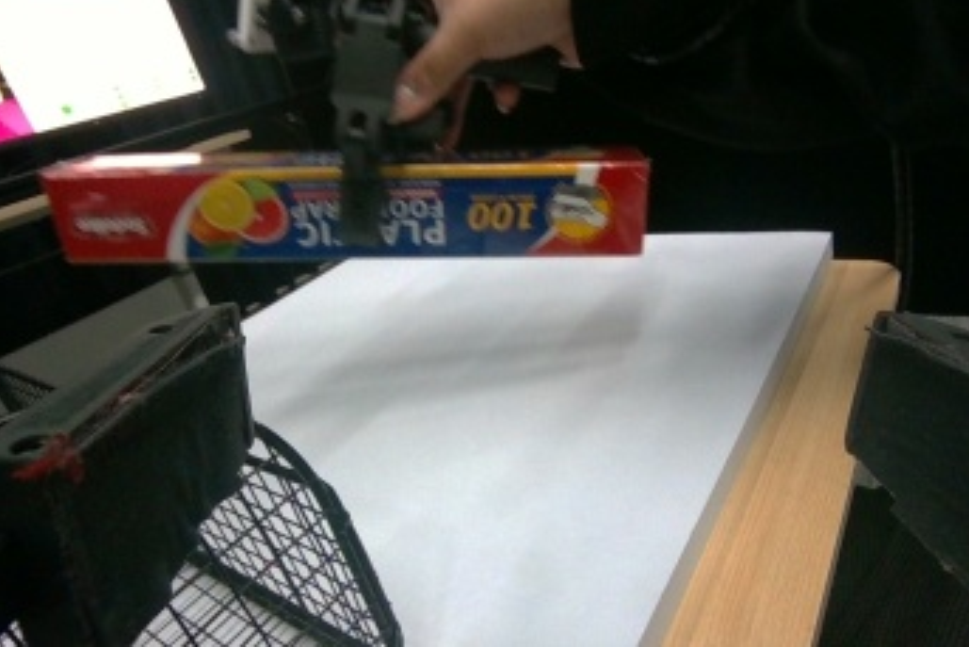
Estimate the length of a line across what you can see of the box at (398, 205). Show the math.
Real span ≈ 34.8 cm
Edges: (52, 208), (645, 204)
Span in the image = sqrt((645 - 52)^2 + (208 - 204)^2) = 593 px
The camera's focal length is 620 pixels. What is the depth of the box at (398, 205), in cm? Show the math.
Distance = focal length * real span / span in the image = 620 * 34.8 / 593 = 36.4 cm
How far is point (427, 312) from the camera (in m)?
0.539
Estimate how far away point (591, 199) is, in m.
0.327
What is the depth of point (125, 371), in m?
0.069
